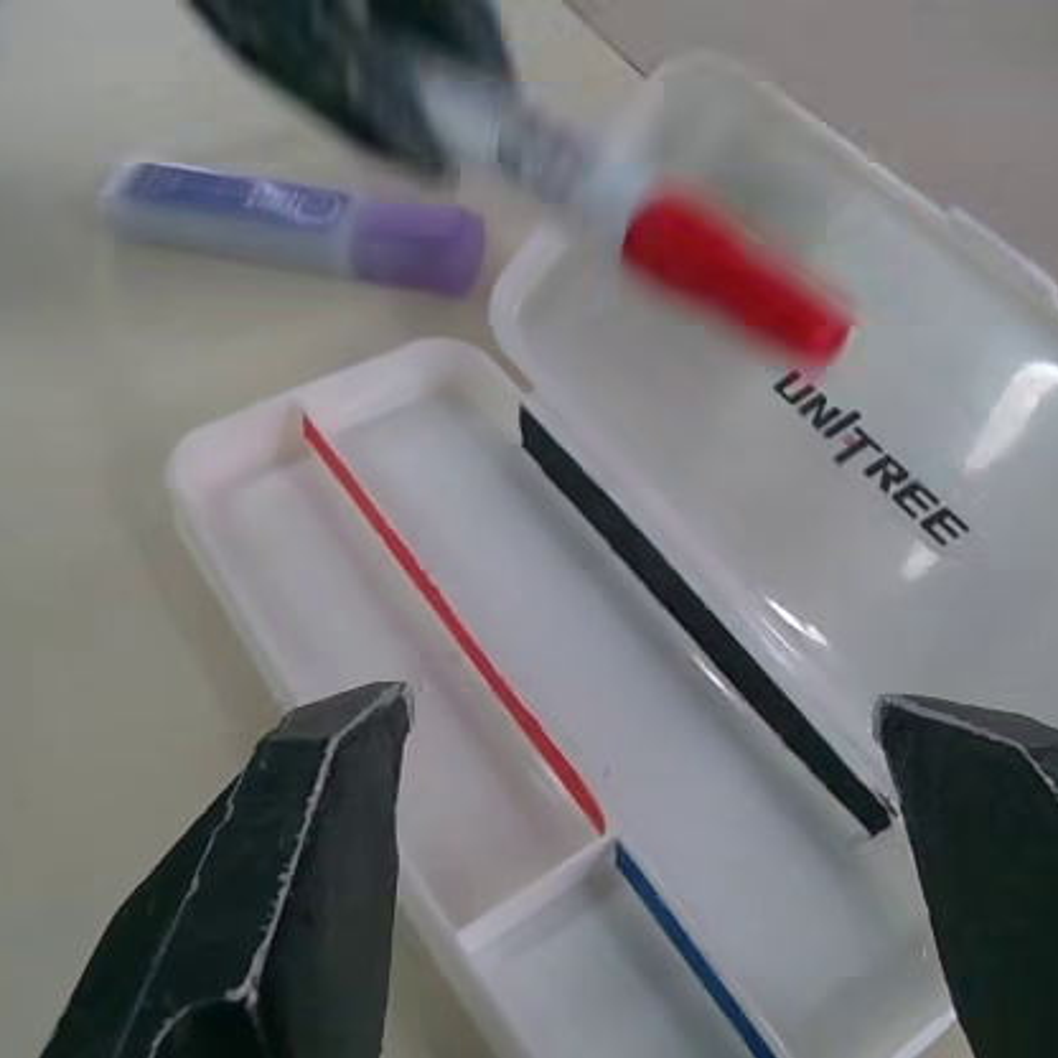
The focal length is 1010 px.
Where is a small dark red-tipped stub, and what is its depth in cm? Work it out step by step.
Pixel: (680, 242)
Edges: (637, 218), (848, 334)
Span in pixels = √((848 − 637)² + (334 − 218)²) = 241 px
True span ≈ 3.7 cm
Depth = focal length × true span / span in pixels = 1010 × 3.7 / 241 = 15.5 cm
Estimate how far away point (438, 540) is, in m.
0.237
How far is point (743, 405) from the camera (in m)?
0.225
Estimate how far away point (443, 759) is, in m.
0.212
